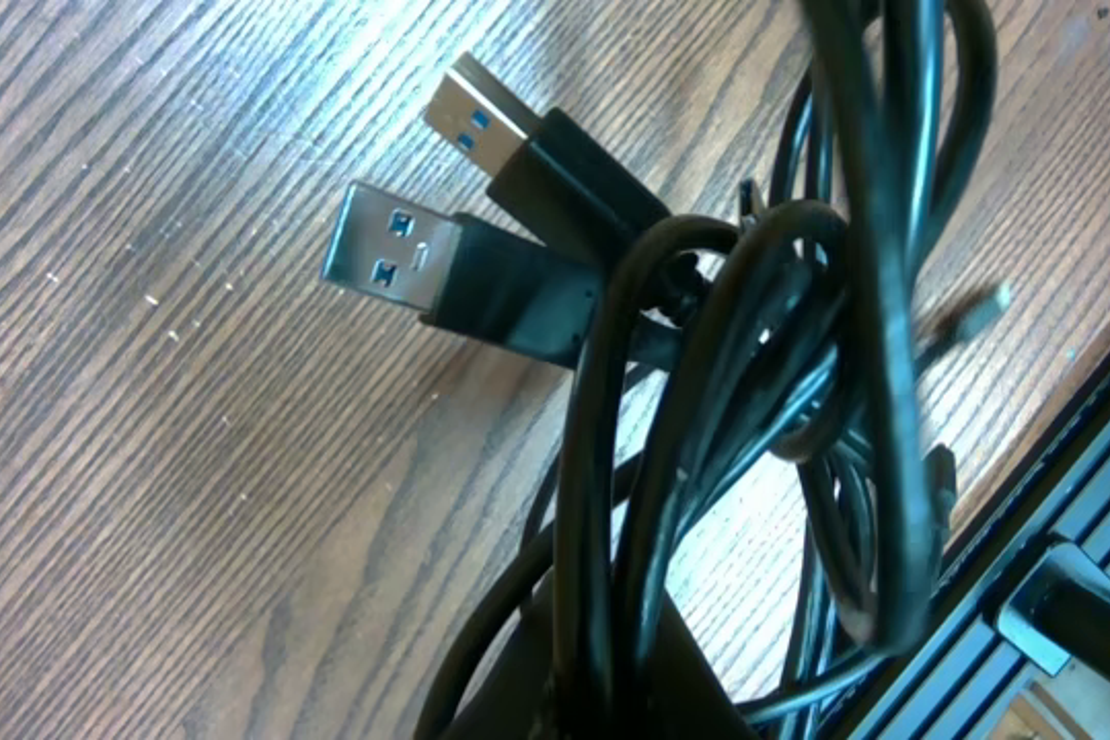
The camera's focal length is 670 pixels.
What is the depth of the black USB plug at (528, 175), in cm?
8.6
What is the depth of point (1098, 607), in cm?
24.6
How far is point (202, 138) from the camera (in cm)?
17.4
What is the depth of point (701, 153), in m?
0.209
